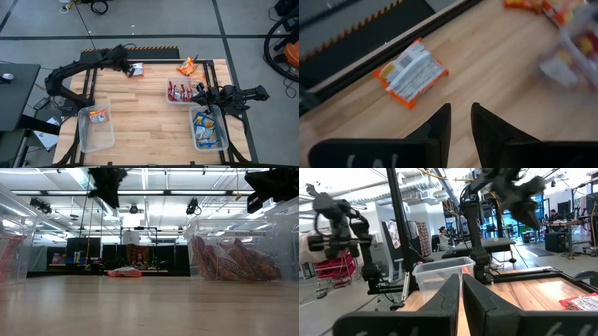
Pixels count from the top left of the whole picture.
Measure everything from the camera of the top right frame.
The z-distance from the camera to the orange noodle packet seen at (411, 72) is 13.1 in.
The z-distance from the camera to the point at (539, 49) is 16.7 in.
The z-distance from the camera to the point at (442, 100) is 14.2 in.
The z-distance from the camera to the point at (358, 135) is 12.7 in.
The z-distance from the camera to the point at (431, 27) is 15.1 in.
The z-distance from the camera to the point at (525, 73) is 15.8 in.
